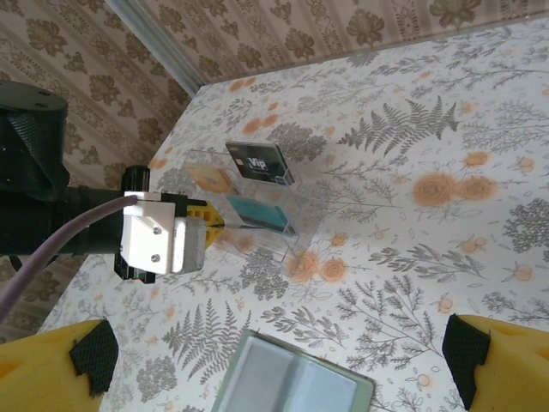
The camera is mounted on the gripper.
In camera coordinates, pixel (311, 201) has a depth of 45.5 cm.
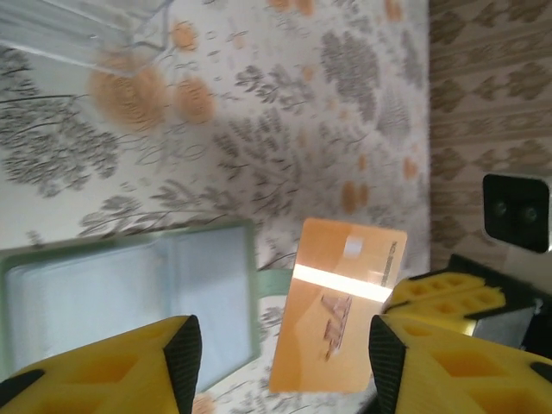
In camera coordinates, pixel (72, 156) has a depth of 15.4 cm.
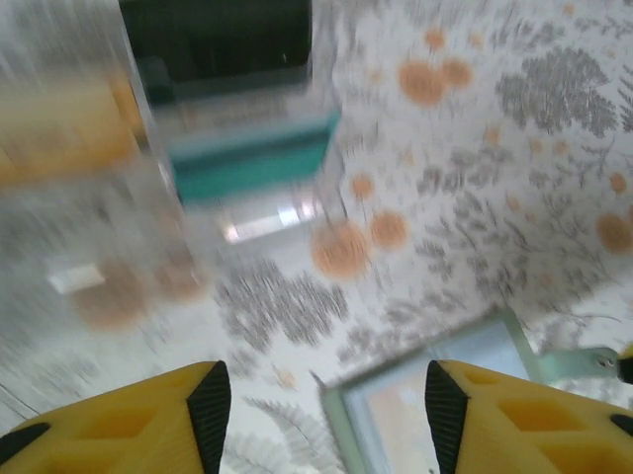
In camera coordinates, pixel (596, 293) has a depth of 31.8 cm.
